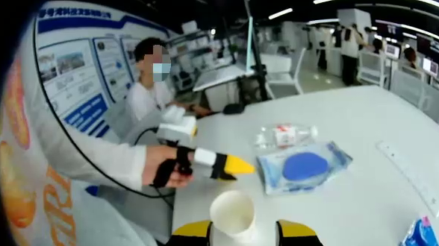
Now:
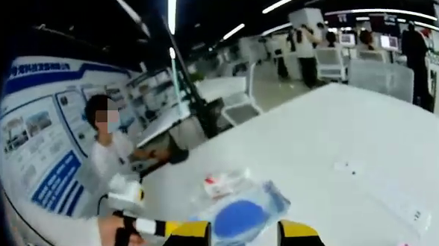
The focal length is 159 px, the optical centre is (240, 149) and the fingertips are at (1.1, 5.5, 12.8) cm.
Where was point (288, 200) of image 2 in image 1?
[350, 157]
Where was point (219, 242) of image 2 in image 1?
[288, 183]
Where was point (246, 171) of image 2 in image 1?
[313, 129]
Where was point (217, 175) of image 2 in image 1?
[288, 126]
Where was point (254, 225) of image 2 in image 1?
[319, 174]
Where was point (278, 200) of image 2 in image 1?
[341, 156]
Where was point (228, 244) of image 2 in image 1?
[297, 185]
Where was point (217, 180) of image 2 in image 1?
[288, 130]
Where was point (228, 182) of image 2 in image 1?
[297, 134]
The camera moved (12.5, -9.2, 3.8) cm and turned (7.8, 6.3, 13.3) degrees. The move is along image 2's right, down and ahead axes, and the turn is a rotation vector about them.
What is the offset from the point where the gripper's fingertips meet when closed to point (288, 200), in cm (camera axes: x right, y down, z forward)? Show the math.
Same point in image 1: (350, 157)
Lens distortion: too large to triangulate
Depth ≈ 27.8 cm
Right of the camera ≈ 8.9 cm
Down from the camera ≈ 9.6 cm
From the fingertips = (right, down, depth) − fingertips = (8.9, 9.6, 27.8) − (1.1, 5.5, 12.8) = (7.8, 4.1, 15.0) cm
Between the fingers? no
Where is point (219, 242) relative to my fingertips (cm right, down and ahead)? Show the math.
Same point in image 1: (288, 183)
Lens distortion: too large to triangulate
Depth ≈ 27.4 cm
Right of the camera ≈ -4.3 cm
Down from the camera ≈ 18.5 cm
From the fingertips = (right, down, depth) − fingertips = (-4.3, 18.5, 27.4) − (1.1, 5.5, 12.8) = (-5.4, 13.0, 14.6) cm
Between the fingers? no
